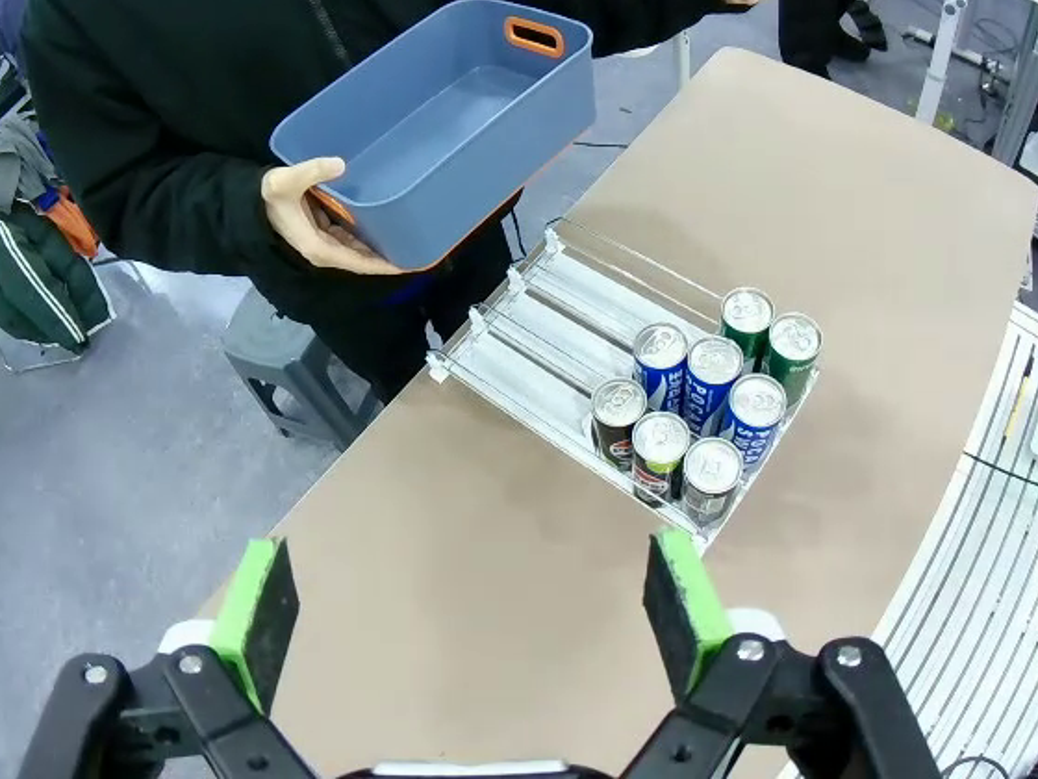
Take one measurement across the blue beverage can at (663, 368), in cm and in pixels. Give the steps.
True size ≈ 4.3 cm
Edge pixels: (638, 368), (684, 368)
Size in the image = 684 − 638 = 46 px
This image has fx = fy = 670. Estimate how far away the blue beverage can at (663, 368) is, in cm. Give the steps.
Depth = focal length × true size / size in the image = 670 × 4.3 / 46 = 62.6 cm
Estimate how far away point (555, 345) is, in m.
0.783
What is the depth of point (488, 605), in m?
0.644
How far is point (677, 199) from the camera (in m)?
0.862
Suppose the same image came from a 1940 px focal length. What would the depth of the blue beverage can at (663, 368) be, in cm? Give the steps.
Depth = focal length × true size / size in the image = 1940 × 4.3 / 46 = 181.3 cm
